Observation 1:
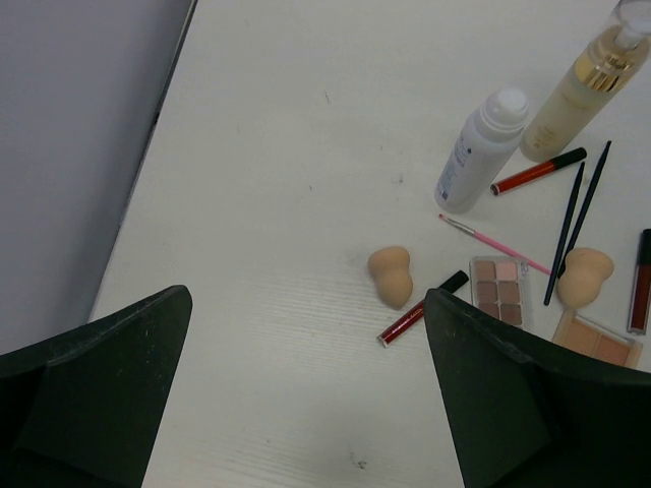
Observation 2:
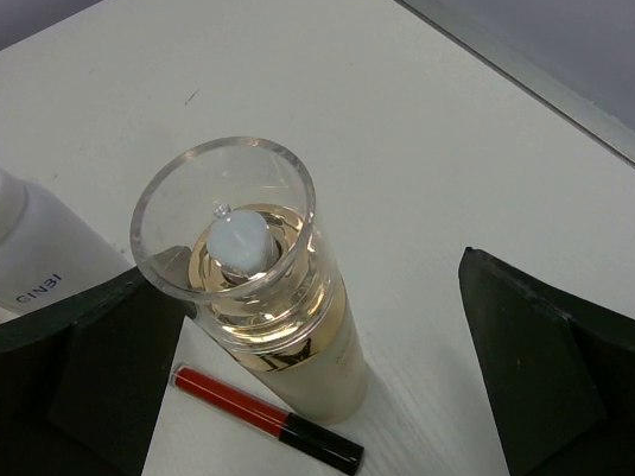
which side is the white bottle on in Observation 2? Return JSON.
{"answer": "left"}
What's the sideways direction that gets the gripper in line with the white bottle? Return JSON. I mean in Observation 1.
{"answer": "right"}
